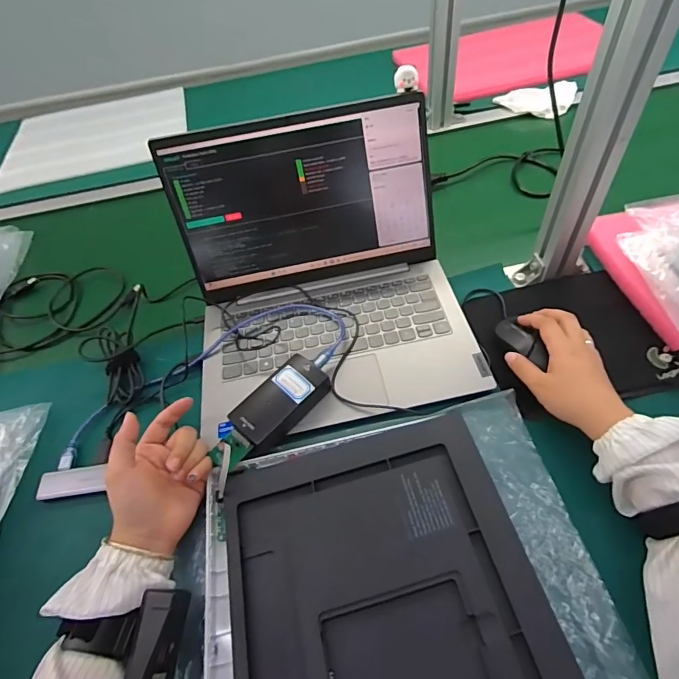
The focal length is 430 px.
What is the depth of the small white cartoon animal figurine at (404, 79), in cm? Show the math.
Edges: (405, 64), (405, 92)
True size ≈ 3.3 cm
Apparent size = 92 − 64 = 28 px
Distance from the camera = focal length × true size / apparent size = 430 × 3.3 / 28 = 50.7 cm
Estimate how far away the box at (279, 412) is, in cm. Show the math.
Edges: (247, 457), (330, 380)
True size ≈ 12.2 cm
Apparent size = √((330 − 247)² + (457 − 380)²) = 113 px
Distance from the camera = focal length × true size / apparent size = 430 × 12.2 / 113 = 46.4 cm
